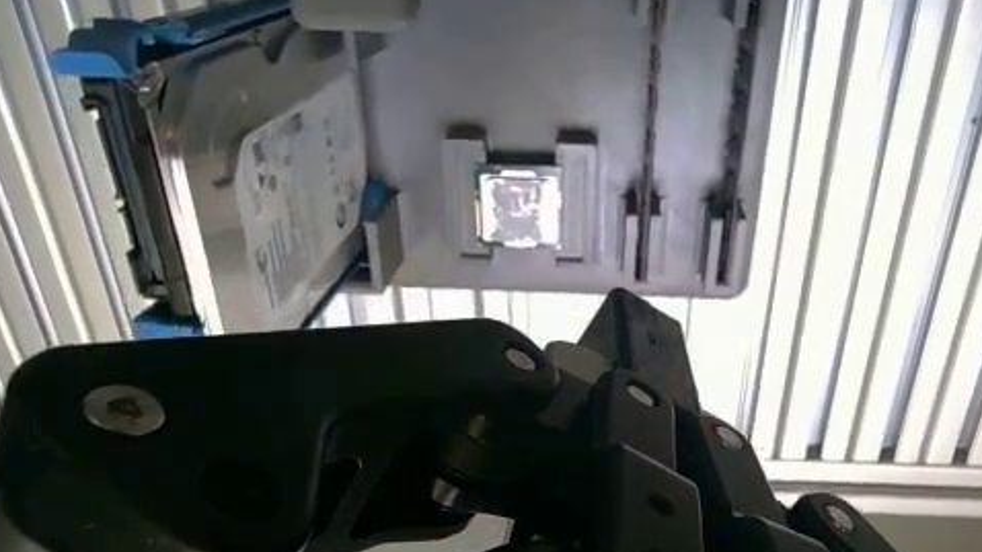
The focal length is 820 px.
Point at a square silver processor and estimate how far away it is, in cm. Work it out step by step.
Position in the image: (520, 200)
Opposite edges: (477, 208), (561, 208)
Apparent size = 561 − 477 = 84 px
Real size ≈ 3.6 cm
Distance from the camera = focal length × real size / apparent size = 820 × 3.6 / 84 = 35.1 cm
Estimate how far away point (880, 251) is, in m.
0.374
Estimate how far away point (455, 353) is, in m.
0.106
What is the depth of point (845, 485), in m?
0.445
